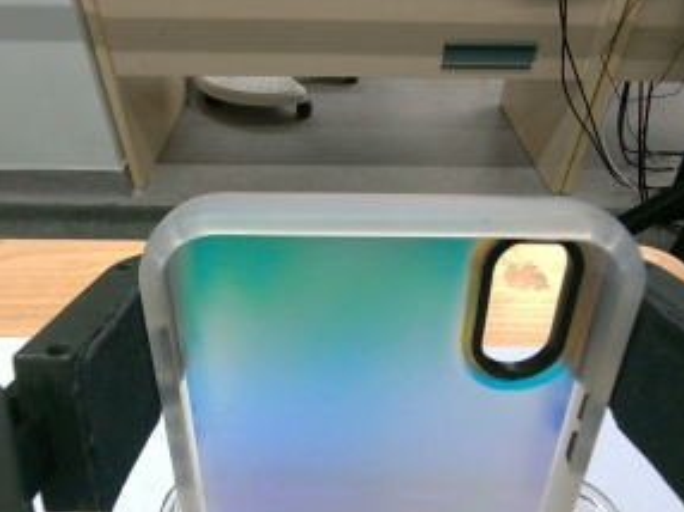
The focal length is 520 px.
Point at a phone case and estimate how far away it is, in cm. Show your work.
Location: (347, 429)
Edges: (154, 363), (618, 363)
Apparent size = 618 - 154 = 464 px
True size: about 7.1 cm
Distance from the camera = focal length * true size / apparent size = 520 * 7.1 / 464 = 8.0 cm
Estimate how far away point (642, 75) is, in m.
1.21
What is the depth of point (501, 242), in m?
0.08
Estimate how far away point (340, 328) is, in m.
0.08
